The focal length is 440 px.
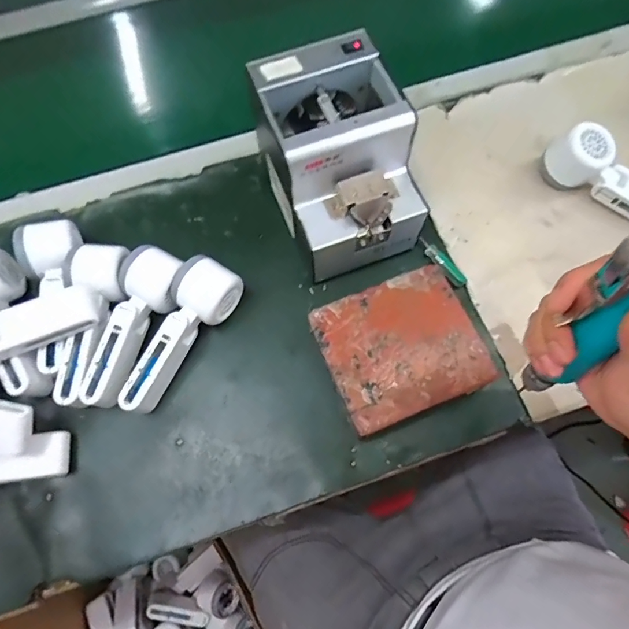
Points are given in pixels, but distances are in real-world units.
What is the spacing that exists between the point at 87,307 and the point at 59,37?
0.942 metres

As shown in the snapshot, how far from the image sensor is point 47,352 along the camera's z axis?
0.433 meters

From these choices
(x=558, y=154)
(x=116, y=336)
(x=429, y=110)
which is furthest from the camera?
(x=429, y=110)

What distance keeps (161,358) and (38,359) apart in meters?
0.120

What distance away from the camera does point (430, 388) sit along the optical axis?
410mm

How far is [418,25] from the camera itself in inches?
51.36

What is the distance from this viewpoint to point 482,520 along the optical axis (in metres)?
0.545

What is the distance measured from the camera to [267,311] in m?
0.481

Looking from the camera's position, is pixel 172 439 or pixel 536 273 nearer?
pixel 172 439

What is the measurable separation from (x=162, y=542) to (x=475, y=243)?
17.80 inches

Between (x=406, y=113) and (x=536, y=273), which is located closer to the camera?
(x=406, y=113)

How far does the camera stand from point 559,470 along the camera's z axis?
0.571 m

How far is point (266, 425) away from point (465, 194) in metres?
0.355

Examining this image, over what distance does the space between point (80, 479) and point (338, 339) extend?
28.8 centimetres

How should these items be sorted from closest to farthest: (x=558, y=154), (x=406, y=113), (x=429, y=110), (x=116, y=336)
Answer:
(x=406, y=113), (x=116, y=336), (x=558, y=154), (x=429, y=110)

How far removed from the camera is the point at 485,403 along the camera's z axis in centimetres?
44.4

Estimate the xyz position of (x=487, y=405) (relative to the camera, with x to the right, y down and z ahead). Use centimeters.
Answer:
(17.4, 9.2, 44.3)

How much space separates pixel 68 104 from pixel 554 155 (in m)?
1.208

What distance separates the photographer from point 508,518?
536 mm

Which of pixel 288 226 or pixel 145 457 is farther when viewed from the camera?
pixel 288 226

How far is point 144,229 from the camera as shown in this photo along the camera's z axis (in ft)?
1.726

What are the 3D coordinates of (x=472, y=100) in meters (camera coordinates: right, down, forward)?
(0.202, -0.274, 0.565)

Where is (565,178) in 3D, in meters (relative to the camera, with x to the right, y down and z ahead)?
(0.292, -0.157, 0.512)
